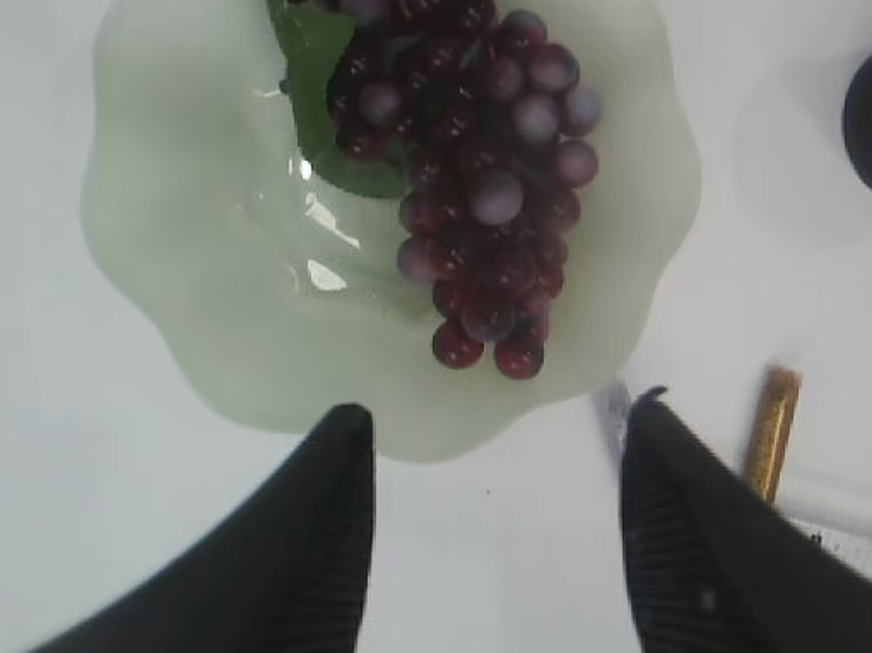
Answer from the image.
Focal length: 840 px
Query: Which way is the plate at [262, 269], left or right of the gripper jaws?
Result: left
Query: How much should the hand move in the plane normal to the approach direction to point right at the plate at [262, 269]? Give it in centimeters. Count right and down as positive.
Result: -9.2, 5.7
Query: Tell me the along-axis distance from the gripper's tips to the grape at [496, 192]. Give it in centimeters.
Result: 15.9
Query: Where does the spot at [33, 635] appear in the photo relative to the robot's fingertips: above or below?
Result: below
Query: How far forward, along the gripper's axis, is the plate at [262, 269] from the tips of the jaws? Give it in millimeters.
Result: 207
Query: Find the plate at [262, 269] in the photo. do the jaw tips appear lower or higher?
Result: lower
